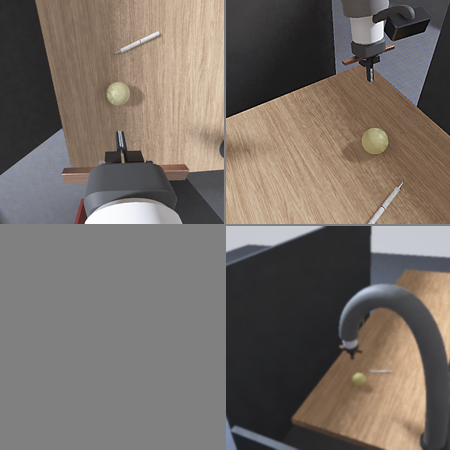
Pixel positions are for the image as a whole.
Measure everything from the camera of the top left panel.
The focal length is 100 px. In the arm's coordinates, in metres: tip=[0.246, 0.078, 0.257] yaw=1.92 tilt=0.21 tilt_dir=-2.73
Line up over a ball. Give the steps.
Ball: pixel (118, 93)
Going straight down, the gripper lands at: (115, 109)
Error right in the image ~ 0.005 m
Error up in the image ~ 0.046 m
Image right, in the arm's axes = (cos(yaw), sin(yaw)) = (cos(1.92), sin(1.92)) = (-0.342, 0.940)
Image up, in the arm's axes = (-sin(yaw), cos(yaw)) = (-0.940, -0.342)
Move = error right * image right + error up * image up = 0.005 * (-0.342, 0.940) + 0.046 * (-0.940, -0.342) = (-0.045, -0.011) m
Target = tip + move = (0.246, 0.078) + (-0.045, -0.011) = (0.201, 0.067) m
Distance to move = sqrt((-0.045)**2 + (-0.011)**2) = 0.046 m
Lined up before the move (within 0.02 m)? 0.046 >= 0.02, so no
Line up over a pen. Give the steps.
Pen: pixel (138, 43)
Going straight down, the gripper lands at: (115, 109)
Error right in the image ~ 0.057 m
Error up in the image ~ 0.163 m
Image right, in the arm's axes = (cos(yaw), sin(yaw)) = (cos(1.92), sin(1.92)) = (-0.342, 0.940)
Image up, in the arm's axes = (-sin(yaw), cos(yaw)) = (-0.940, -0.342)
Move = error right * image right + error up * image up = 0.057 * (-0.342, 0.940) + 0.163 * (-0.940, -0.342) = (-0.173, -0.002) m
Target = tip + move = (0.246, 0.078) + (-0.173, -0.002) = (0.073, 0.076) m
Distance to move = sqrt((-0.173)**2 + (-0.002)**2) = 0.173 m
Lined up before the move (within 0.02 m)? 0.173 >= 0.02, so no
